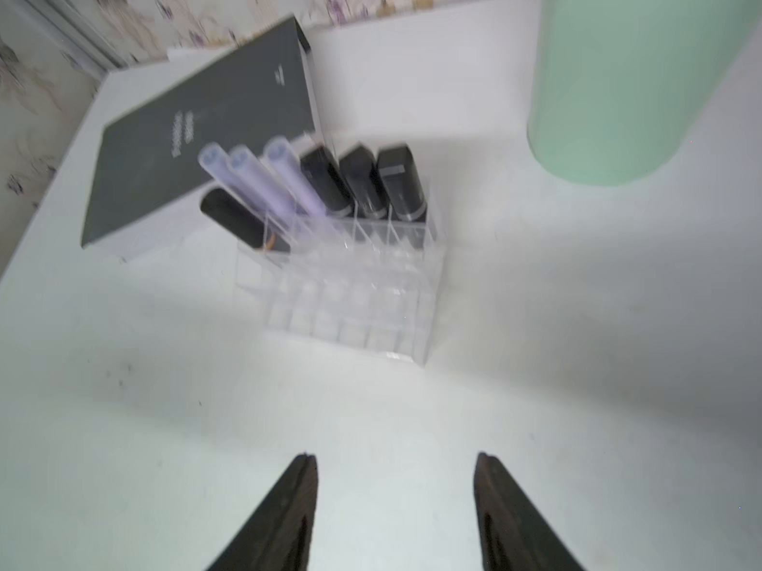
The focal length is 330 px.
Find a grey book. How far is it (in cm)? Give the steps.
Pixel: (246, 99)
Edge pixels: (85, 217), (311, 83)
Apparent size = sqrt((311 - 85)^2 + (217 - 83)^2) = 263 px
Real size ≈ 27.4 cm
Distance from the camera = focal length * real size / apparent size = 330 * 27.4 / 263 = 34.4 cm
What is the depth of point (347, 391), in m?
0.244
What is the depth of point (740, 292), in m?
0.192
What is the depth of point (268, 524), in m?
0.068
